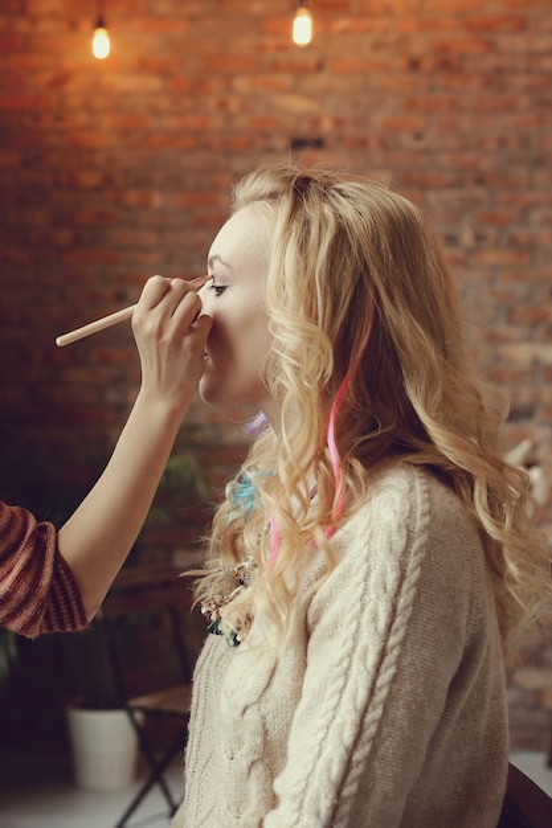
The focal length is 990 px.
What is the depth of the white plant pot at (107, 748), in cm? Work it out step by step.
Edges: (103, 709), (103, 790)
Actual span ≈ 24.9 cm
Apparent span = 790 − 709 = 81 px
Depth = focal length × actual span ÷ apparent span = 990 × 24.9 ÷ 81 = 304.3 cm
